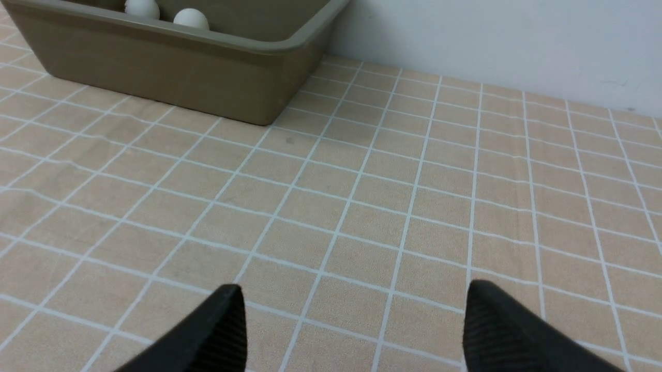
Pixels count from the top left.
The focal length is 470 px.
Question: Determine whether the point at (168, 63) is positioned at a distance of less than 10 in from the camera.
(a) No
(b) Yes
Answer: (a) No

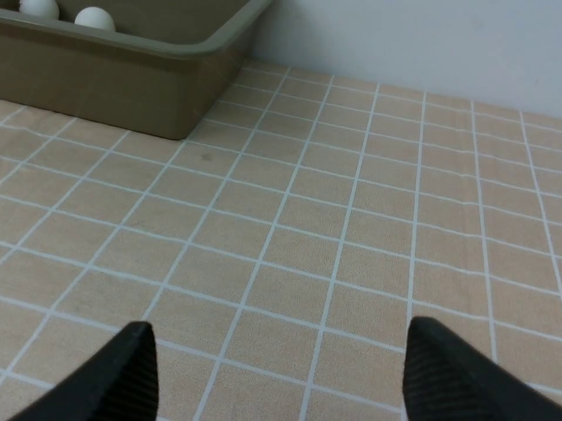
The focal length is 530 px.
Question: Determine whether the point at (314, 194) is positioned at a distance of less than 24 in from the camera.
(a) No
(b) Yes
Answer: (b) Yes

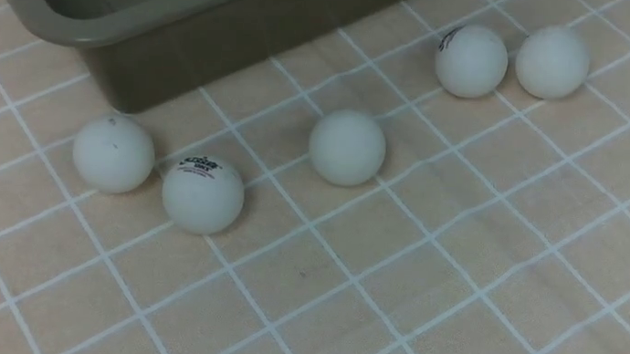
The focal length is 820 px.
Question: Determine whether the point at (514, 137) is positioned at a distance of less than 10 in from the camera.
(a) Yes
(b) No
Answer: (b) No

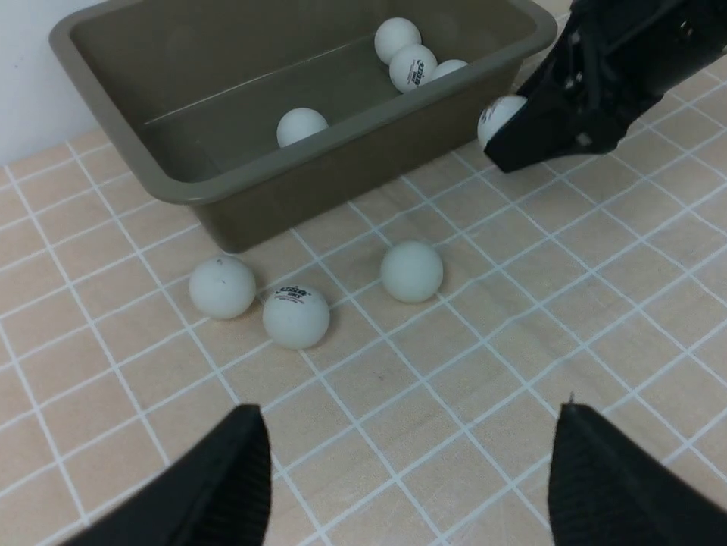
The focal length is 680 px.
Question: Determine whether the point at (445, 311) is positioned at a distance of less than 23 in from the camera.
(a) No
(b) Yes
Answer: (b) Yes

